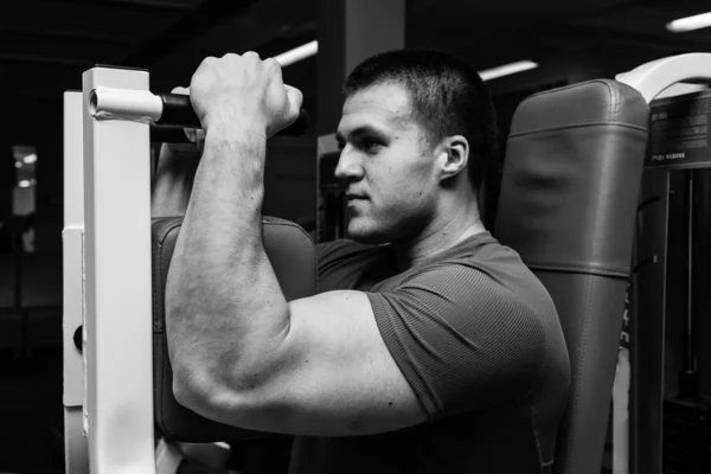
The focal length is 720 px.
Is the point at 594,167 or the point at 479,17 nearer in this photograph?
the point at 594,167

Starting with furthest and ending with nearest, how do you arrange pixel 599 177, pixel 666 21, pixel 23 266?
pixel 23 266 > pixel 666 21 > pixel 599 177

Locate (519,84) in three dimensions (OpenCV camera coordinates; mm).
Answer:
(1332, -1236, 5828)

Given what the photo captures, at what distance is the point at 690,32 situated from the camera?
15.3 ft

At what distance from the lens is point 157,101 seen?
78 cm

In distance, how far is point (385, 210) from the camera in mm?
1150

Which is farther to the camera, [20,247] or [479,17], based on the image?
[20,247]

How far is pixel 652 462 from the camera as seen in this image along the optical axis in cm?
140

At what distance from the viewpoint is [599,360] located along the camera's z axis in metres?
1.06

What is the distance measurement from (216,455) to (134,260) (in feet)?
6.26

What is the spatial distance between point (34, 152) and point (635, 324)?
9483mm

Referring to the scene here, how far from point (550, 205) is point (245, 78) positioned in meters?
0.53

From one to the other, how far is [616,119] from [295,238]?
52 cm

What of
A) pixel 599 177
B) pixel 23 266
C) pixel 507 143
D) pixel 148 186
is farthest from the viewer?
pixel 23 266

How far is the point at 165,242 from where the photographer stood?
84 centimetres

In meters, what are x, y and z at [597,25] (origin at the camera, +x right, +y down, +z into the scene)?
(1.69, -1.47, 5.00)

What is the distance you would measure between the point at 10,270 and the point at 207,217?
275 inches

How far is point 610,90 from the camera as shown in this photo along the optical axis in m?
1.07

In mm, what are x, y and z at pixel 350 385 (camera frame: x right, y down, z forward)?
(-6, 181, 873)

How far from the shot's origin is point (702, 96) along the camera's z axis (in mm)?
1194

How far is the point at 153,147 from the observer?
2420 millimetres

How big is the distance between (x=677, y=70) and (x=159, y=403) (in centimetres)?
97

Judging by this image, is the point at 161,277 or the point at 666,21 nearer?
the point at 161,277
